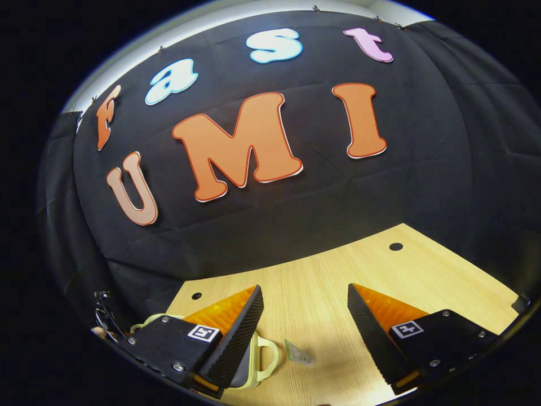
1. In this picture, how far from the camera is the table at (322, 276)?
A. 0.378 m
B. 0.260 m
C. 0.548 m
C.
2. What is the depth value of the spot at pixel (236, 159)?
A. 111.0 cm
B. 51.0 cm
B.
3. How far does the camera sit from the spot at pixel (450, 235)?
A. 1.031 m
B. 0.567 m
B.
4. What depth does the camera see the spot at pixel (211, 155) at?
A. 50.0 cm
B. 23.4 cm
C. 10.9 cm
A.
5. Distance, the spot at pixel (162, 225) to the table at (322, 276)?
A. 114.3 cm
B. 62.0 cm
B.
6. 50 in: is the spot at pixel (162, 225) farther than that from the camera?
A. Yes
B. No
B.
